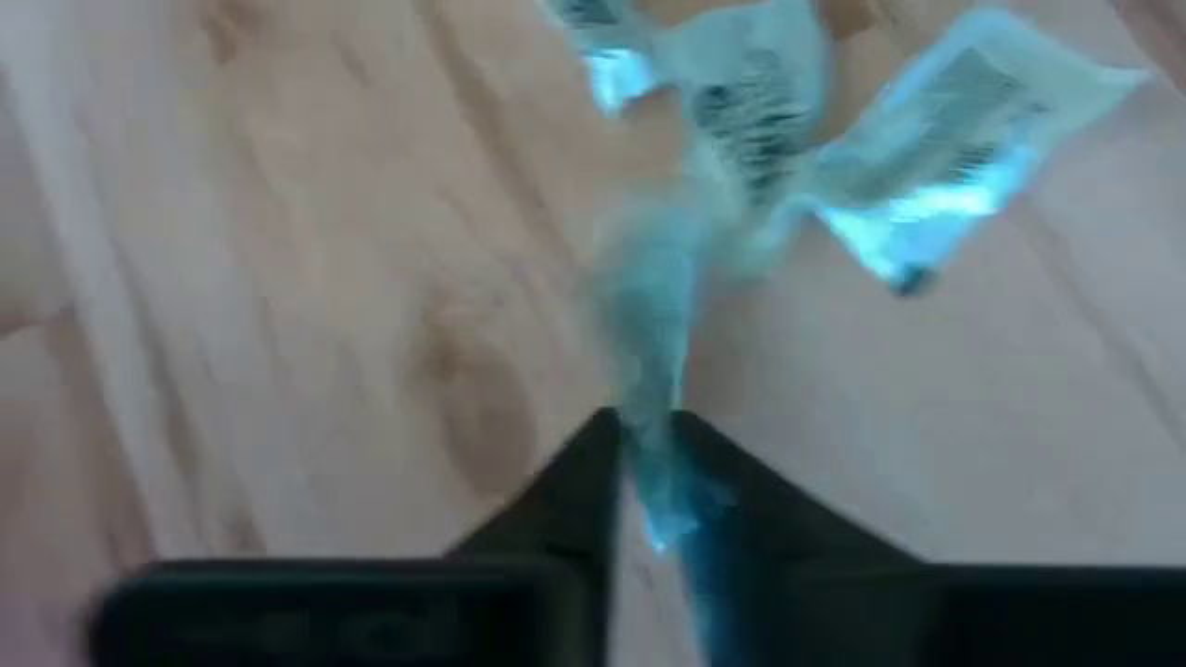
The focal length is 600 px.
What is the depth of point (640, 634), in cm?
10.5
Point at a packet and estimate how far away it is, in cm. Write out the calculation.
Pixel: (957, 132)
Endpoints: (906, 70), (1016, 190)
Size in the image = sqrt((1016 - 906)^2 + (190 - 70)^2) = 163 px
Physical size ≈ 3.2 cm
Depth = focal length * physical size / size in the image = 600 * 3.2 / 163 = 11.8 cm
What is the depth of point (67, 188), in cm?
13.0
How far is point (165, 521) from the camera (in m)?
0.114
